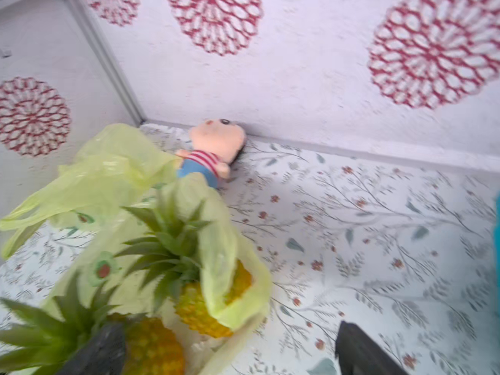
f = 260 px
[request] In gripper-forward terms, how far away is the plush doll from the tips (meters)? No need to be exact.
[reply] roughly 0.44 metres
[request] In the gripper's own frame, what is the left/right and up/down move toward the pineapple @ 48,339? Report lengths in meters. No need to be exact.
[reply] 0.15 metres left; 0.10 metres down
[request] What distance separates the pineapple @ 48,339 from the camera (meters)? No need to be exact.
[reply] roughly 0.20 metres
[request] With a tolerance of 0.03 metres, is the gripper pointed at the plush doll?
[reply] no
